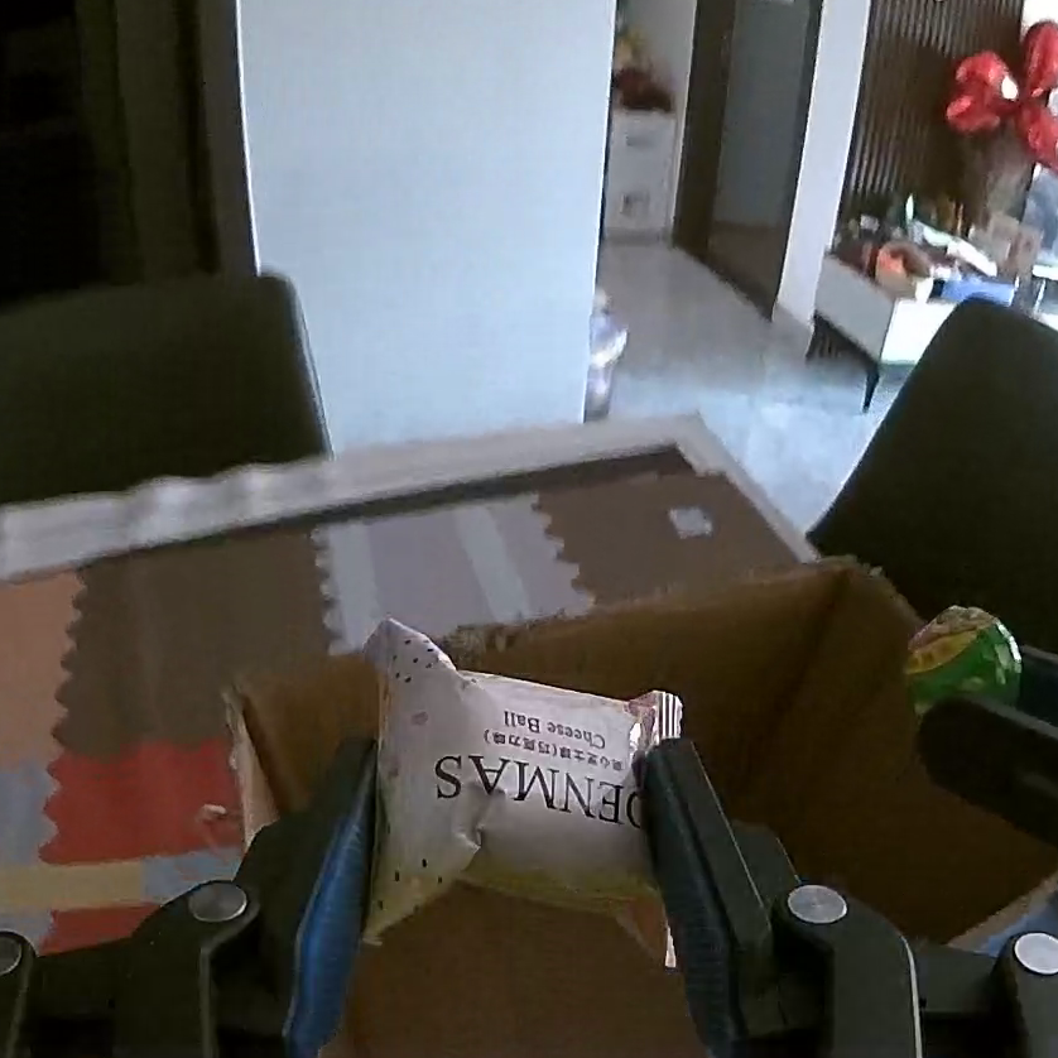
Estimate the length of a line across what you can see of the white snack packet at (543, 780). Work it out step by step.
Actual size ≈ 3.8 cm
Edges: (380, 780), (637, 781)
Size in pixels = √((637 - 380)² + (781 - 780)²) = 257 px
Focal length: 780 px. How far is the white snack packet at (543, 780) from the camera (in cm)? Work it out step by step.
Distance = focal length × actual size / size in pixels = 780 × 3.8 / 257 = 11.5 cm
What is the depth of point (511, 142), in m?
1.16
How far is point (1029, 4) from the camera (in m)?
1.66
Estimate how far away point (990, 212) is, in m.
2.08
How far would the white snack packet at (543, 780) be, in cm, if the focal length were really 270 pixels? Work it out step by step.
Distance = focal length × actual size / size in pixels = 270 × 3.8 / 257 = 4.0 cm
